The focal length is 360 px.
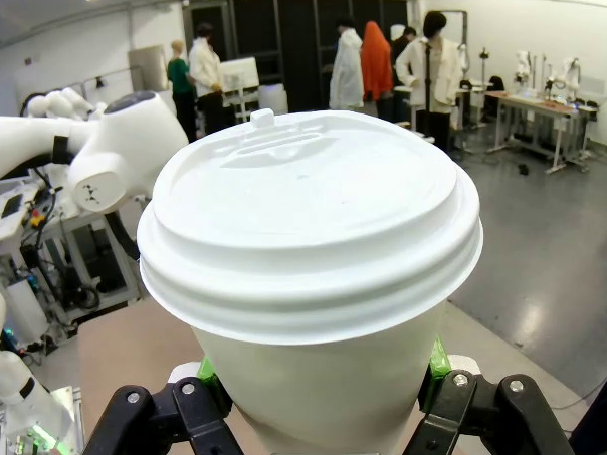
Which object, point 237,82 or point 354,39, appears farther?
point 237,82

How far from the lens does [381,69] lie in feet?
14.516

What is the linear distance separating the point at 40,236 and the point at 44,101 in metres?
0.745

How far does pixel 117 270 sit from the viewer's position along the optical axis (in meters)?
2.266

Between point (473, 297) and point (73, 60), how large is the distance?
6.215 metres

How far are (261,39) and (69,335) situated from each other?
576.8 centimetres

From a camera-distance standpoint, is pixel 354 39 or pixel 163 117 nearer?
pixel 163 117

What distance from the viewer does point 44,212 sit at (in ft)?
5.940

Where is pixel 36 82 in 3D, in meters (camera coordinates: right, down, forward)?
(-4.247, -2.326, 4.406)

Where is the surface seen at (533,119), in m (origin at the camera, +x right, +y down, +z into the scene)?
(3.200, -1.541, 4.281)

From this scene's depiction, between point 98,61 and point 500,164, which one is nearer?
point 500,164

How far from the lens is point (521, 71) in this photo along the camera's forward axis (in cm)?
388.5

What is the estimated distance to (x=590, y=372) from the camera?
1.384 metres

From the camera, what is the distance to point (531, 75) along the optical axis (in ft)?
13.055

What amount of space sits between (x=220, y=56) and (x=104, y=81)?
206.4 cm

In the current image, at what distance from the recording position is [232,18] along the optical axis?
5605mm

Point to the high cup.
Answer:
(311, 239)

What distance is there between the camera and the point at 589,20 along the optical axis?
143.91 inches
